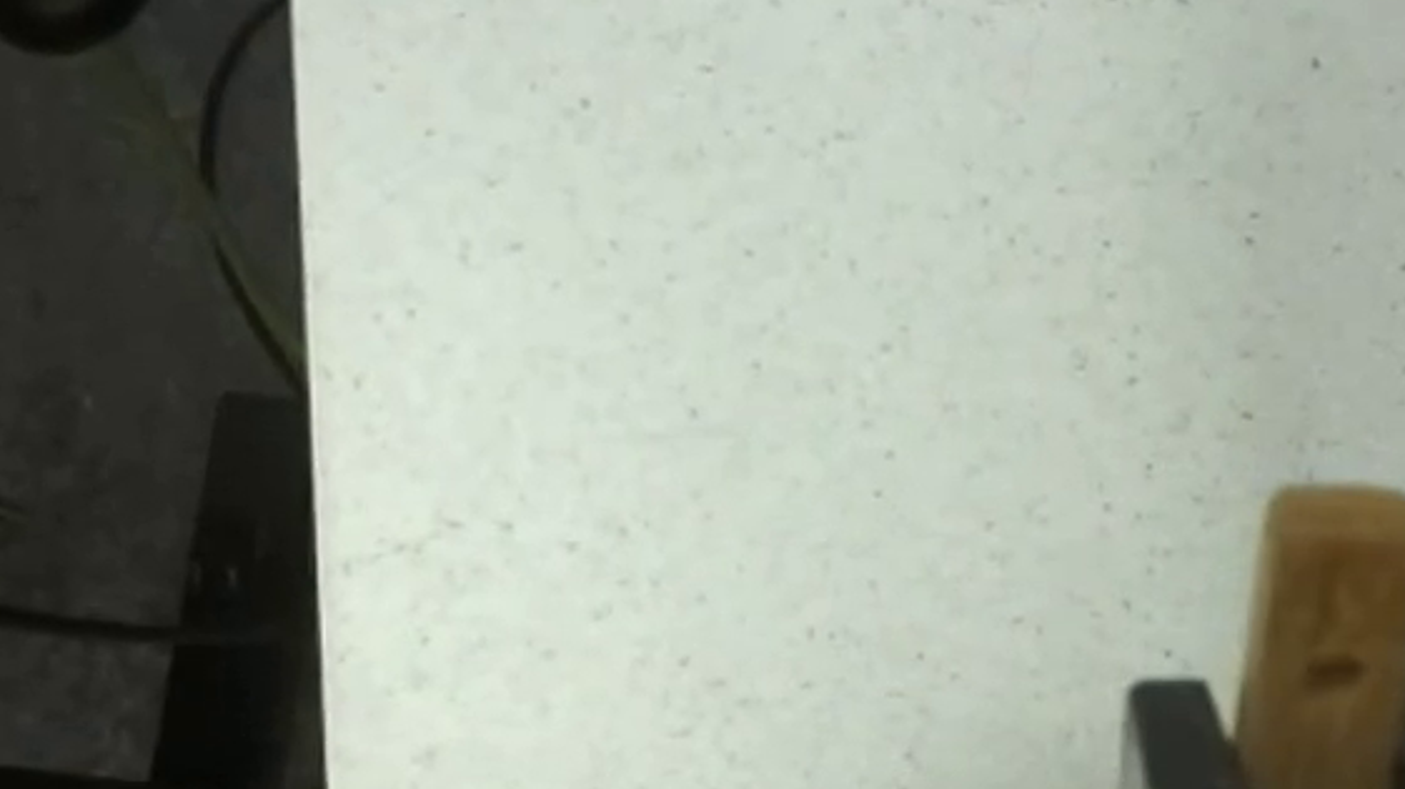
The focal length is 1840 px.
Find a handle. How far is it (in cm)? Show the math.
Position in the image: (1336, 624)
Edges: (1234, 727), (1395, 755)
Size in pixels = √((1395 − 1234)² + (755 − 727)²) = 163 px
Physical size ≈ 1.3 cm
Depth = focal length × physical size / size in pixels = 1840 × 1.3 / 163 = 14.7 cm
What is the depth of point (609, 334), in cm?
43.6
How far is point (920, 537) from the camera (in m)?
0.431
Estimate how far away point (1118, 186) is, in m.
0.449
